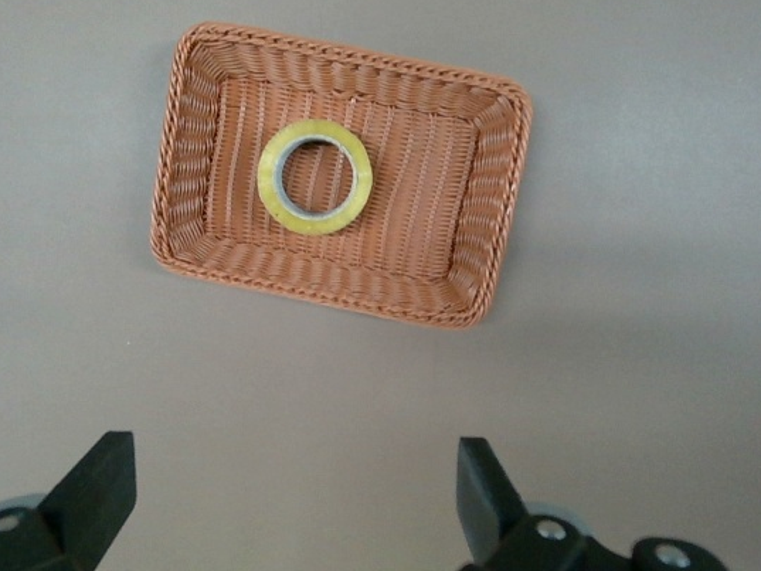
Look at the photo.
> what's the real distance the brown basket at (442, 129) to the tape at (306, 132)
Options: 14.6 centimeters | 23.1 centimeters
14.6 centimeters
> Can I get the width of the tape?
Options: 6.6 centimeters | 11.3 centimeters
11.3 centimeters
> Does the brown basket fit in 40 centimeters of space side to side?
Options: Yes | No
Yes
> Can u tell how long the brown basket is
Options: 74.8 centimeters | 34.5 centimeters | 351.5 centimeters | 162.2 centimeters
34.5 centimeters
